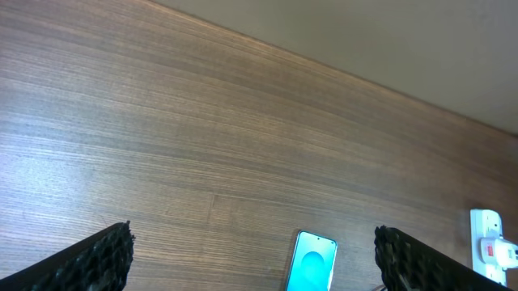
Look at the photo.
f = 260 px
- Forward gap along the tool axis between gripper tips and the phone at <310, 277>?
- 7.9 in.
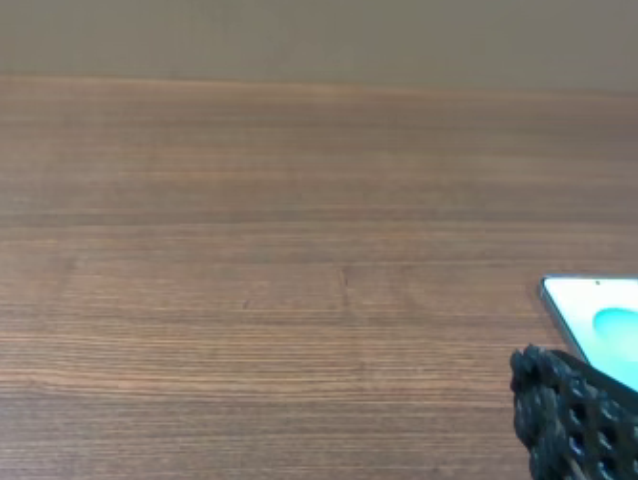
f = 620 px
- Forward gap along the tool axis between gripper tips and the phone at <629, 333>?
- 7.5 in.
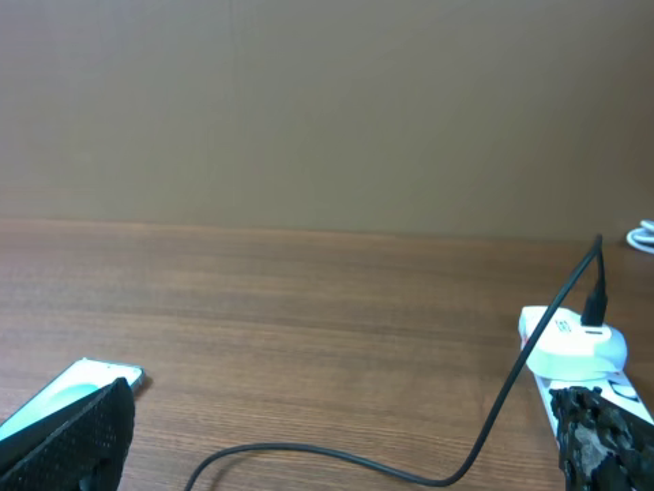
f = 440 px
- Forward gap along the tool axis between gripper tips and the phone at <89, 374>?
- 8.3 in.
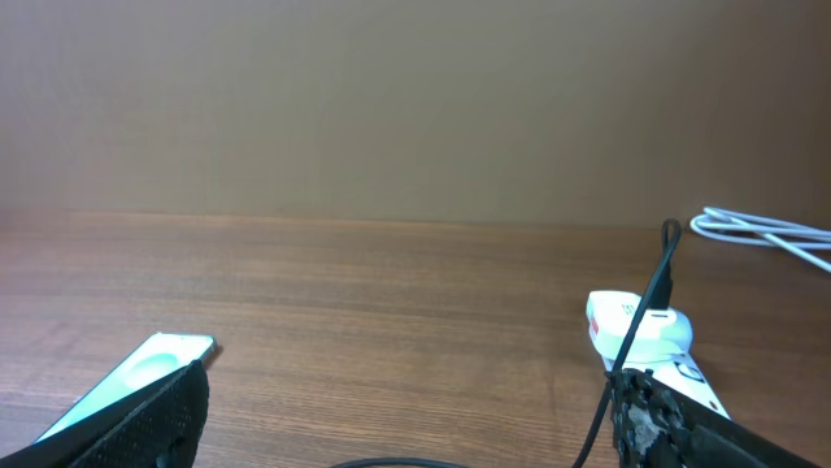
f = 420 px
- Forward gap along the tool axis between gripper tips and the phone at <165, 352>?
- 8.7 in.
